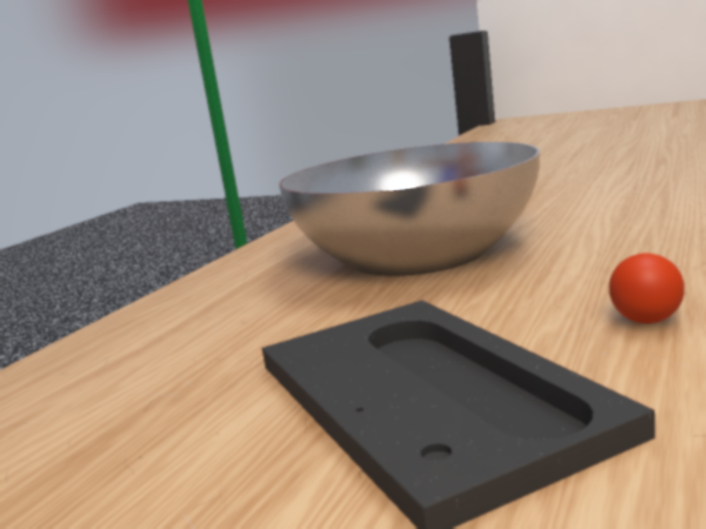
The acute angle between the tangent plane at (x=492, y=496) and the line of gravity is 0°.
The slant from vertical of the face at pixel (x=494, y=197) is 15°.
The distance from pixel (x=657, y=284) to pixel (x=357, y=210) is 21.8 cm.
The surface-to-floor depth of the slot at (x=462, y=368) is 1.3 cm.
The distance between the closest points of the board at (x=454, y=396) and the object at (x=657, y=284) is 7.6 cm.
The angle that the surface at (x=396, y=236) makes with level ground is 61°.
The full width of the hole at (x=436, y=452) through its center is 1.3 cm.
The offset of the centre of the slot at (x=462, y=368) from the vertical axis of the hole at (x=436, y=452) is 8.2 cm.
